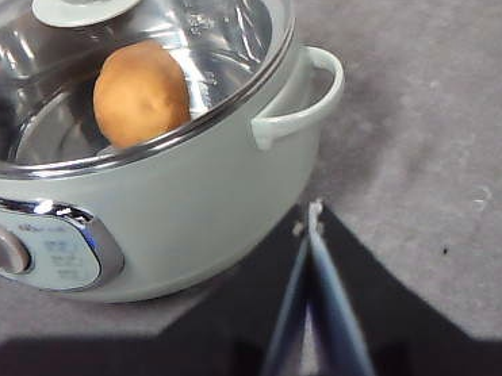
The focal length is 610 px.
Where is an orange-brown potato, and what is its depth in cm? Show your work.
Pixel: (140, 91)
Edges: (94, 108), (184, 78)
Size in pixels = sqrt((184 - 94)**2 + (108 - 78)**2) = 95 px
True size ~ 6.1 cm
Depth = focal length * true size / size in pixels = 610 * 6.1 / 95 = 39.2 cm
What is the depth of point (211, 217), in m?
0.349
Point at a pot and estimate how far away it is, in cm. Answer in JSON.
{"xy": [157, 200], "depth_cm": 32.5}
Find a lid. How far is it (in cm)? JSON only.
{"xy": [98, 50], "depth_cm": 45.8}
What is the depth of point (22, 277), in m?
0.349
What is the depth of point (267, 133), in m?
0.338
